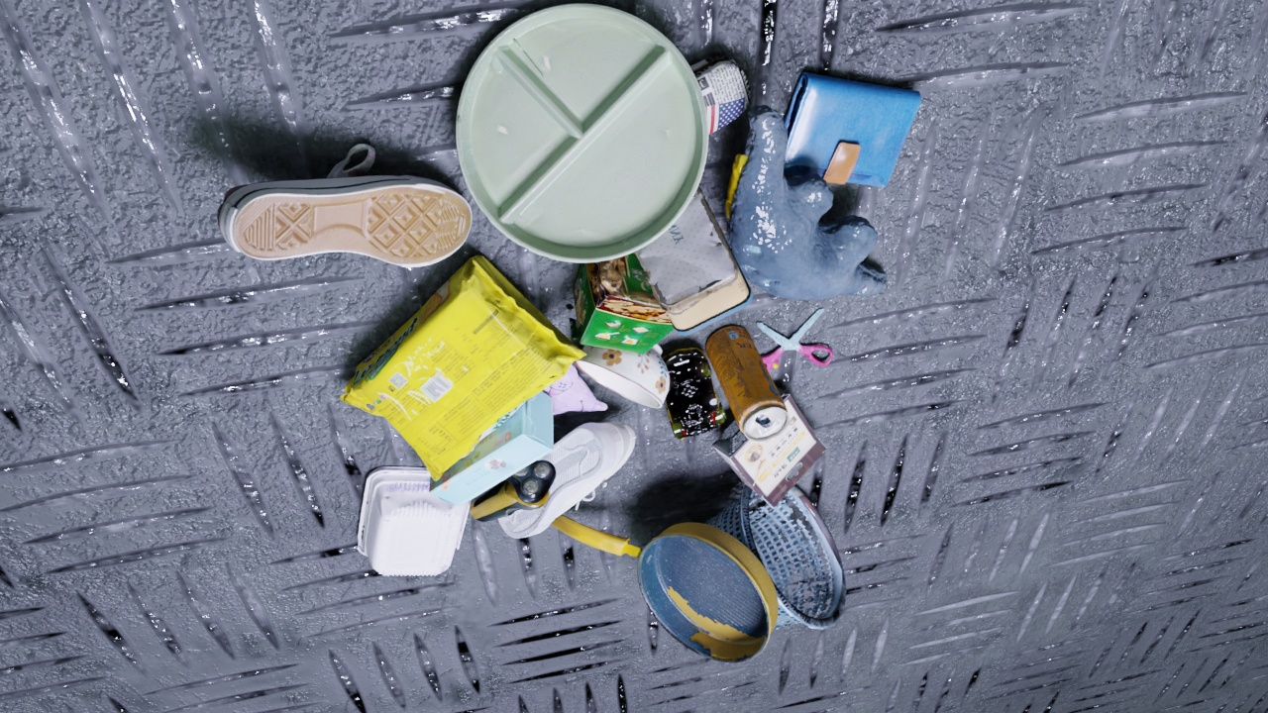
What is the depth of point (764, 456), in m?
1.169
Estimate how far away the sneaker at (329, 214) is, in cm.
84.2
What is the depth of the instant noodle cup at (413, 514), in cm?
118.1
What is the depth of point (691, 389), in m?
1.111
